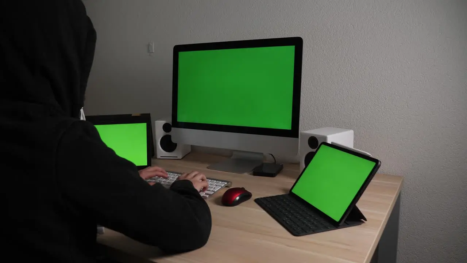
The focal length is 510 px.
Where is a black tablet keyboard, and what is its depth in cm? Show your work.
Position in the image: (293, 214)
Edge pixels: (255, 199), (335, 229)
Size in pixels = √((335 - 255)² + (229 - 199)²) = 85 px
Actual size ≈ 22.9 cm
Depth = focal length × actual size / size in pixels = 510 × 22.9 / 85 = 137.4 cm
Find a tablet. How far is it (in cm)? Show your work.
Position in the image: (334, 180)
Edge pixels: (306, 202), (367, 155)
Size in pixels = √((367 - 306)² + (202 - 155)²) = 77 px
Actual size ≈ 21.0 cm
Depth = focal length × actual size / size in pixels = 510 × 21.0 / 77 = 139.1 cm
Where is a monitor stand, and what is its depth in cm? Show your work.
Position in the image: (239, 162)
Edge pixels: (208, 168), (263, 158)
Size in pixels = √((263 - 208)² + (168 - 158)²) = 56 px
Actual size ≈ 20.8 cm
Depth = focal length × actual size / size in pixels = 510 × 20.8 / 56 = 189.4 cm
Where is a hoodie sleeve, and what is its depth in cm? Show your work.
Position in the image: (129, 194)
Edge pixels: (58, 151), (206, 241)
Size in pixels = √((206 - 58)² + (241 - 151)²) = 173 px
Actual size ≈ 38.1 cm
Depth = focal length × actual size / size in pixels = 510 × 38.1 / 173 = 112.3 cm
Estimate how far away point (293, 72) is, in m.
1.645
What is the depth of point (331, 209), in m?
1.351
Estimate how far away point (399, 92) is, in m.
1.687
